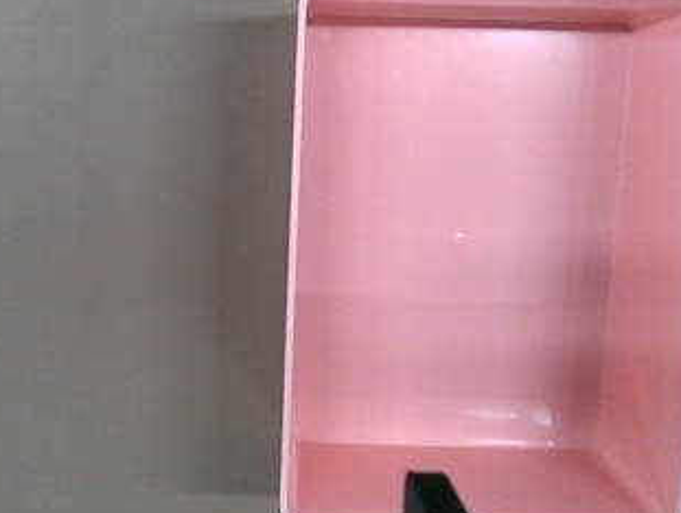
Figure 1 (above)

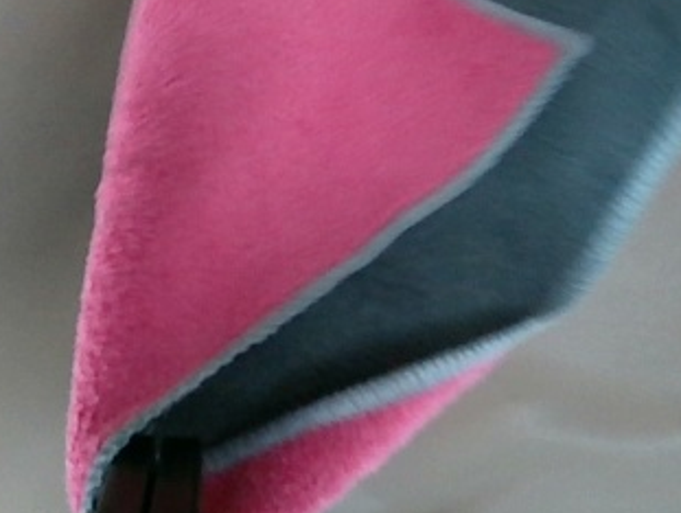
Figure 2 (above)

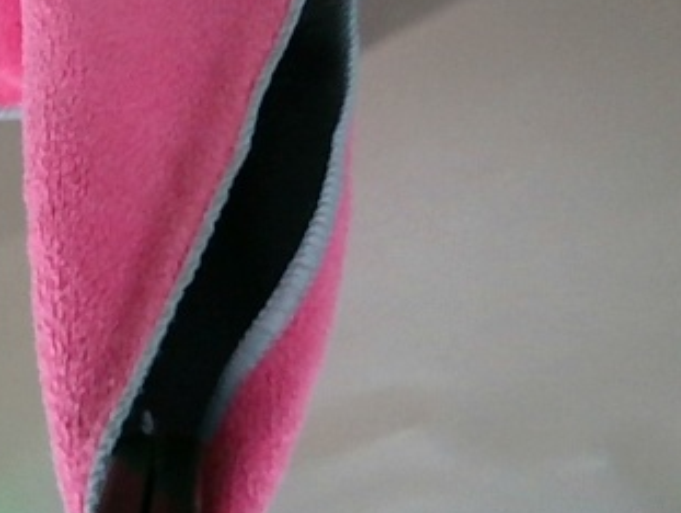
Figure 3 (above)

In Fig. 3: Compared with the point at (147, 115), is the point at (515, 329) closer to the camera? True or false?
false
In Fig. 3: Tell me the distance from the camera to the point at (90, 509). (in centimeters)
14.5 cm
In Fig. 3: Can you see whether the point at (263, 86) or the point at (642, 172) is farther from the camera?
the point at (642, 172)
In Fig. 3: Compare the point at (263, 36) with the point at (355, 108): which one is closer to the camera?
the point at (263, 36)
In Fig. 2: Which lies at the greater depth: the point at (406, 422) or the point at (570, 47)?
the point at (570, 47)
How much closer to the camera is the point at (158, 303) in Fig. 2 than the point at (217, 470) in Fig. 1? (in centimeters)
44.6 cm
